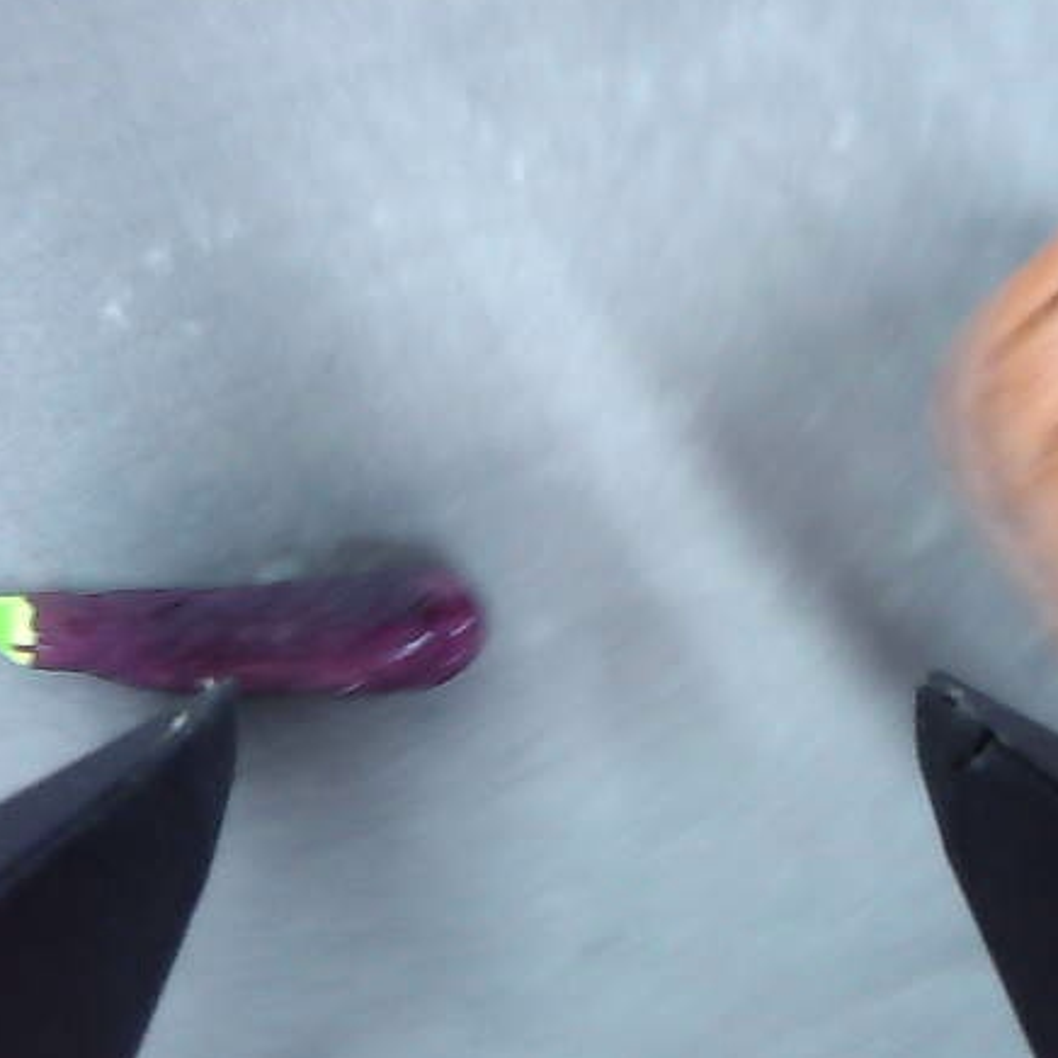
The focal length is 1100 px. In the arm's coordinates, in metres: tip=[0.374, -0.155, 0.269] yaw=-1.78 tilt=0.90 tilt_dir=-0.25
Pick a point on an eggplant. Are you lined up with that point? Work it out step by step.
Eggplant: pixel (246, 632)
Going straight down, the gripper lands at: (549, 984)
Error right in the image ≈ -0.099 m
Error up in the image ≈ 0.101 m
Image right, in the arm's axes = (cos(yaw), sin(yaw)) = (cos(-1.78), sin(-1.78)) = (-0.208, -0.978)
Image up, in the arm's axes = (-sin(yaw), cos(yaw)) = (0.978, -0.208)
Move = error right × image right + error up × image up = -0.099 × (-0.208, -0.978) + 0.101 × (0.978, -0.208) = (0.119, 0.076) m
New position = tip + move = (0.374, -0.155) + (0.119, 0.076) = (0.493, -0.079) m
Length of the move = √(0.119² + 0.076²) = 0.141 m
Lined up (within 0.02 m)? 0.141 ≥ 0.02, so no
